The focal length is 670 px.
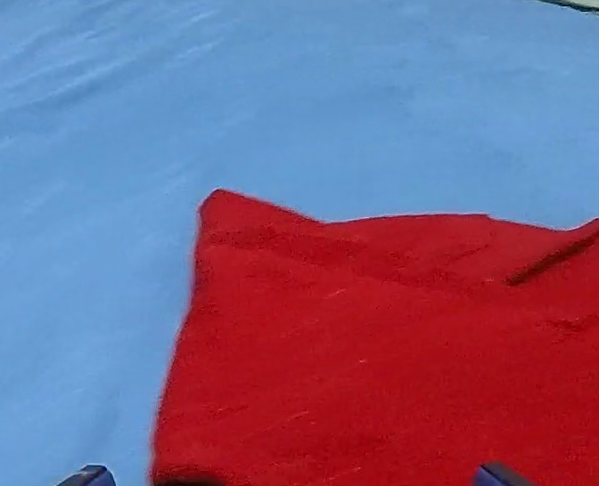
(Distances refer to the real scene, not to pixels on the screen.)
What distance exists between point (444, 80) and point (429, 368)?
1.258 feet

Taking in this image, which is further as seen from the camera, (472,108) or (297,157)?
(472,108)

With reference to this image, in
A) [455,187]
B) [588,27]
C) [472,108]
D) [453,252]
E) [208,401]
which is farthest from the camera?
[588,27]

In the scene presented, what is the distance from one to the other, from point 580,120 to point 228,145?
323 millimetres

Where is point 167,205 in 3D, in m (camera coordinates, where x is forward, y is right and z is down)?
(0.320, -0.063, -0.019)

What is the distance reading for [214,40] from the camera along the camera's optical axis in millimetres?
560

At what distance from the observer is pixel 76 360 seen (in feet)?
0.73

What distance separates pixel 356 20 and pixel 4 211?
48.0cm

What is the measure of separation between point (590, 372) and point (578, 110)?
0.39m

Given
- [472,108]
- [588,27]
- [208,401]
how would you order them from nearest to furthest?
1. [208,401]
2. [472,108]
3. [588,27]

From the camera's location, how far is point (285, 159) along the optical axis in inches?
15.00

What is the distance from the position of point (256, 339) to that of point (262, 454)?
2.18 inches

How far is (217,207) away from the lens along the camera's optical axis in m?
0.31

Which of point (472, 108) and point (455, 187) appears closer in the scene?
point (455, 187)

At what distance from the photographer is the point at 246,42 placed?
1.859 feet

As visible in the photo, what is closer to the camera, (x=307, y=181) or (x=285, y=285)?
(x=285, y=285)

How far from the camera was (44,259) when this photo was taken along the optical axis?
27.1cm

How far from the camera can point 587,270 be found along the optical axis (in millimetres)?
325

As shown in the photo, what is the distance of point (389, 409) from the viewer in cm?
21.3

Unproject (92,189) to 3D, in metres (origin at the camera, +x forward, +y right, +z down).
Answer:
(0.326, -0.102, -0.028)

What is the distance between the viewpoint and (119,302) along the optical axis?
9.98 inches

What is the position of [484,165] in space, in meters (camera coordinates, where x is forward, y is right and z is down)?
(0.421, 0.118, -0.051)

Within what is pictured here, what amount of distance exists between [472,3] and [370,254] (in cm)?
70.1
